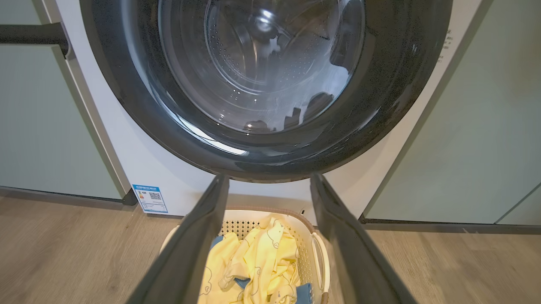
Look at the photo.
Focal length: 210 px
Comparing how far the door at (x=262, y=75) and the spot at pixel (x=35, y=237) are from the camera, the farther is the spot at pixel (x=35, y=237).
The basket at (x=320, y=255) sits 40 cm from the camera.
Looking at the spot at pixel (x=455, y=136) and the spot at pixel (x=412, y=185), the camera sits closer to the spot at pixel (x=455, y=136).
